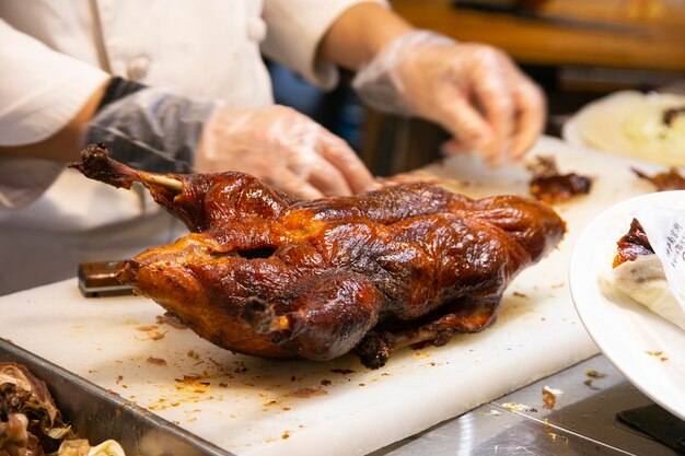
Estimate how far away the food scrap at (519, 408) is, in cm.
117.4
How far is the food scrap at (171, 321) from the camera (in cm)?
121.7
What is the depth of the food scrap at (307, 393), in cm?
114.0
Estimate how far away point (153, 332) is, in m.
1.21
